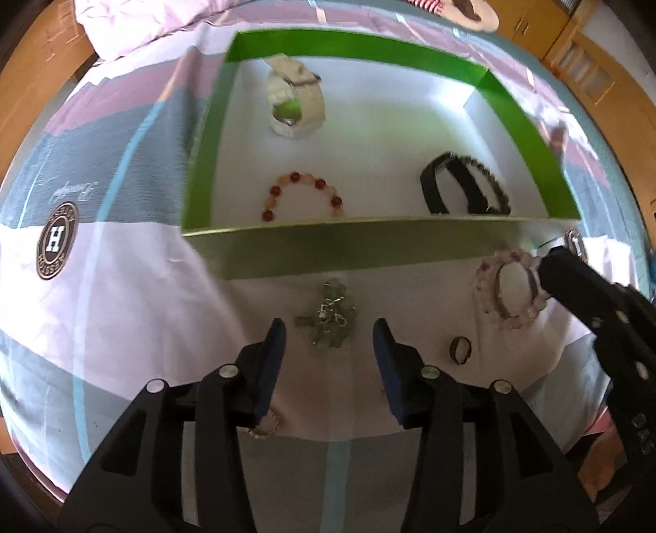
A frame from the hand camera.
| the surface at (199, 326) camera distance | 5 inches |
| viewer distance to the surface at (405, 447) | 5 inches |
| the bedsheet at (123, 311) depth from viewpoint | 5 inches |
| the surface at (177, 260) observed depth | 6 inches |
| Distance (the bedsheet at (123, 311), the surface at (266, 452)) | 5 inches |
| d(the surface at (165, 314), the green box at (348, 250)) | 5 inches |
